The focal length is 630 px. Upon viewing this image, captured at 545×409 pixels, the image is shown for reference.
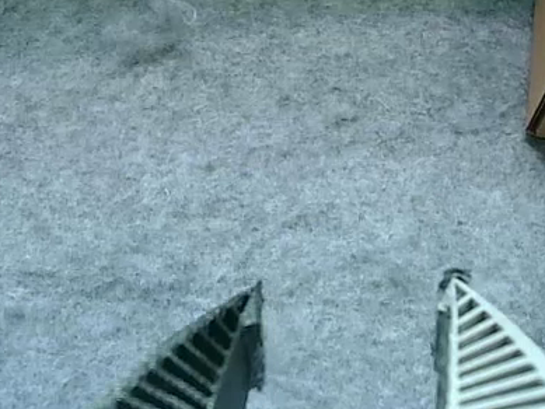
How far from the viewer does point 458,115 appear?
0.868 ft

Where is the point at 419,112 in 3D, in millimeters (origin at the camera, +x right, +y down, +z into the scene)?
(62, -39, 266)

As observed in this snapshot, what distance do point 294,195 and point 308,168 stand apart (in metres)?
0.014

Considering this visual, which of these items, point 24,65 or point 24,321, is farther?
point 24,65

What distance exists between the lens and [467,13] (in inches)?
11.63

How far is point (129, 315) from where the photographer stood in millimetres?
225

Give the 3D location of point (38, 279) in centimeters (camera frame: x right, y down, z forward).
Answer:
(-8.5, 2.7, 23.4)

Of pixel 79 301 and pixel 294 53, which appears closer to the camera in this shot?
pixel 79 301

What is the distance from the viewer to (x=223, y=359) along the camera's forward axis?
0.111m

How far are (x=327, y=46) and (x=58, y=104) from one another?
0.120 m

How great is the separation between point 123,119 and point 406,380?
15.5 cm

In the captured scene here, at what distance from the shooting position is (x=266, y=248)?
236 mm

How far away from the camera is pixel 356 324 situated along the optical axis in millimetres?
220

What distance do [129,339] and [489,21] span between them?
21.2cm

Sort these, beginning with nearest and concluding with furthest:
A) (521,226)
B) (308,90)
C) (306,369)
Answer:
(306,369) < (521,226) < (308,90)

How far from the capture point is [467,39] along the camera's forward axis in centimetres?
28.7

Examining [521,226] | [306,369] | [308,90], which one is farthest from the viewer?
[308,90]

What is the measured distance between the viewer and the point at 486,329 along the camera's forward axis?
0.343 feet

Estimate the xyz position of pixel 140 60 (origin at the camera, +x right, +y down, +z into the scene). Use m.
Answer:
(-0.059, -0.064, 0.286)

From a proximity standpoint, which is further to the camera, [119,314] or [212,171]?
[212,171]

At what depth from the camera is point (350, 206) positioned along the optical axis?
0.244 m

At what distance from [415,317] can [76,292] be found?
0.122 meters

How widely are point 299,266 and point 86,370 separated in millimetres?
81
